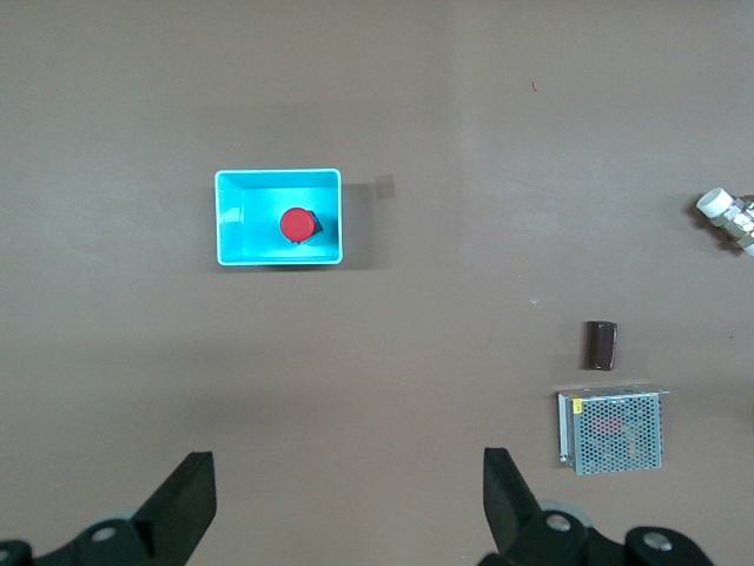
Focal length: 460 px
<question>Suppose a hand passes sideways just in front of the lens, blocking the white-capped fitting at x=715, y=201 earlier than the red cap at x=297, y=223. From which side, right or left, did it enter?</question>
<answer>Right.</answer>
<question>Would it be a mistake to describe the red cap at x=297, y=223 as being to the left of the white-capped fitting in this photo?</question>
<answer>No.</answer>
